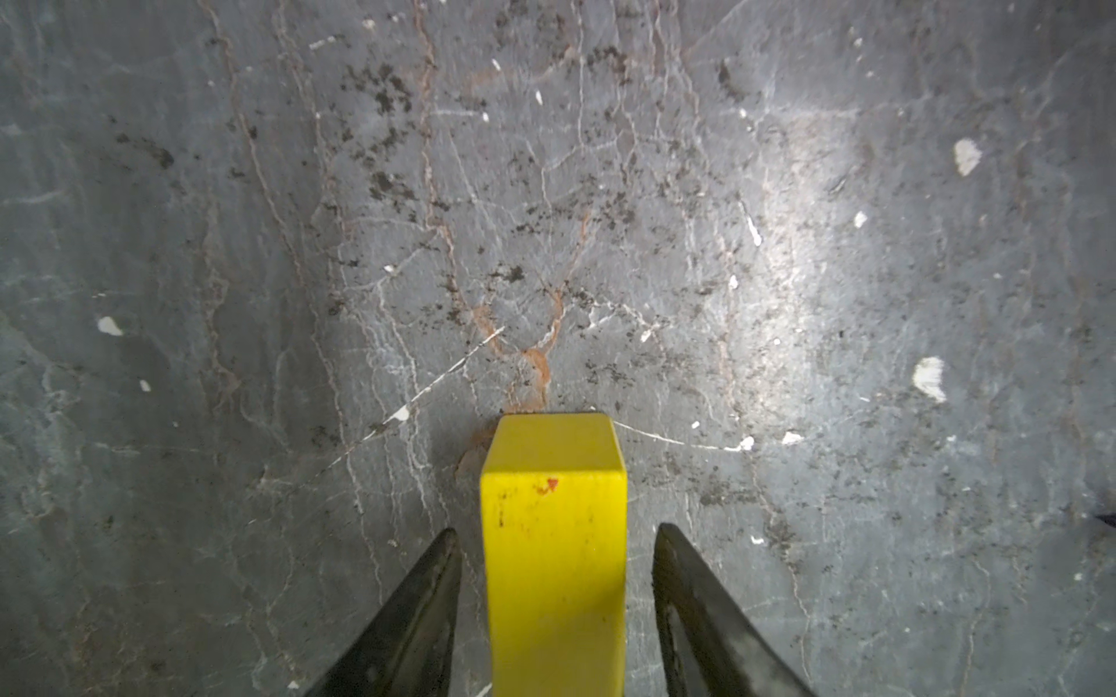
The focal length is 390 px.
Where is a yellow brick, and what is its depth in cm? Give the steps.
Pixel: (555, 477)
Endpoints: (485, 555), (625, 555)
Span in pixels = 625 − 485 = 140 px
Physical span ≈ 2.8 cm
Depth = focal length × physical span / span in pixels = 390 × 2.8 / 140 = 7.8 cm
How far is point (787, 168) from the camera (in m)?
0.09
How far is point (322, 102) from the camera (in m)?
0.09
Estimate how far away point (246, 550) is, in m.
0.11
